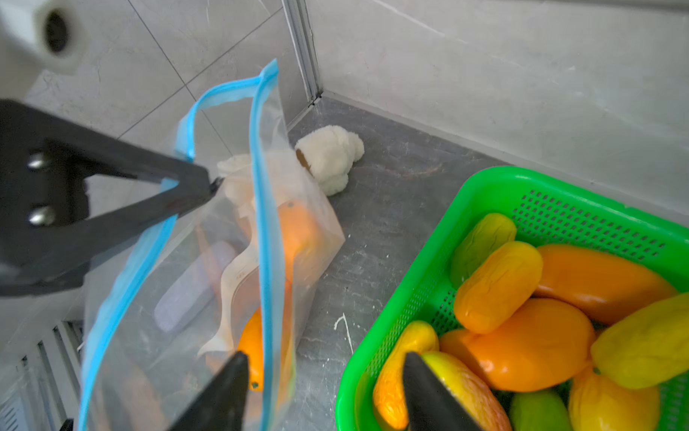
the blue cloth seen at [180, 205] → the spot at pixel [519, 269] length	Blue cloth not visible
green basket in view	Yep
